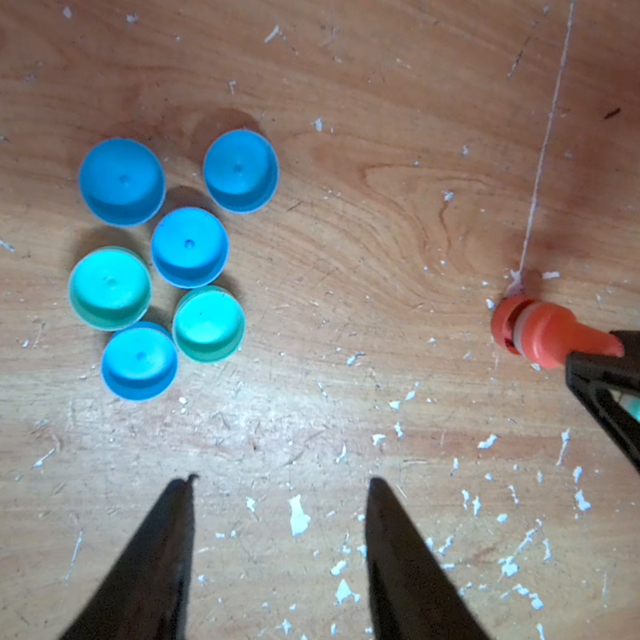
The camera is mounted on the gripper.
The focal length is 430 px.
A hand reaching in from which edge of the photo is less likely to knock the blue cap at 120,169, right or left?
Right.

Which is horizontally closer to the image's right edge, the orange cap at 537,328 or the blue cap at 120,169?
The orange cap.

